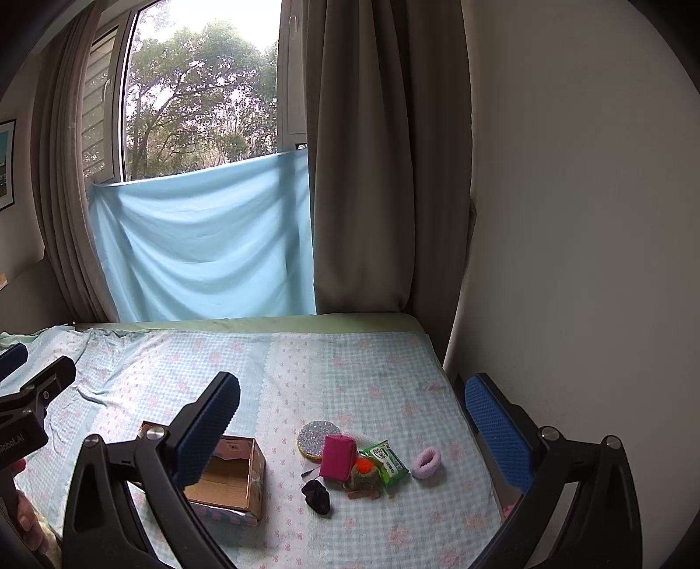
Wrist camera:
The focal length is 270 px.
If I drew a straight line from the orange-and-brown toy at pixel (363, 473) to the green packet at pixel (387, 462), how long would it be?
About 55 mm
Estimate the real-world distance between the black scrunchie at pixel (317, 495) and the pink scrunchie at pixel (425, 464).
About 228 mm
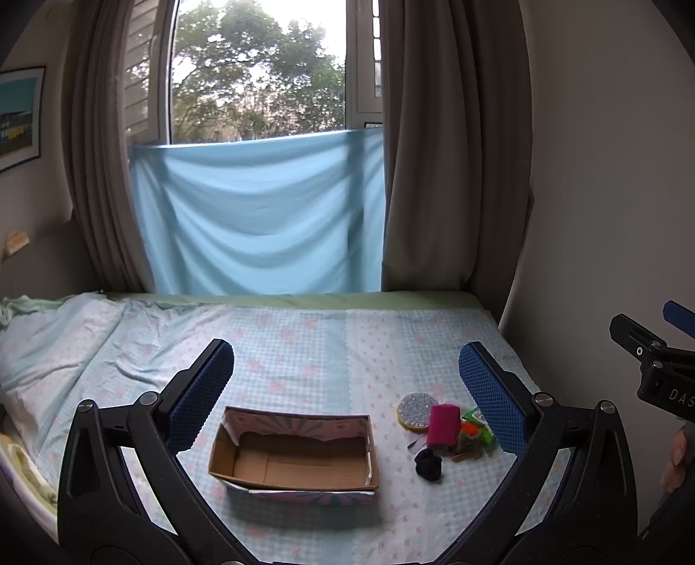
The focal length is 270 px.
If I drew a straight line from the bed at pixel (304, 348) to the open cardboard box at pixel (296, 456), how long would it be?
About 354 mm
Estimate the real-world distance between the black scrunchie at pixel (429, 464) and the surface at (241, 447).
About 408 mm
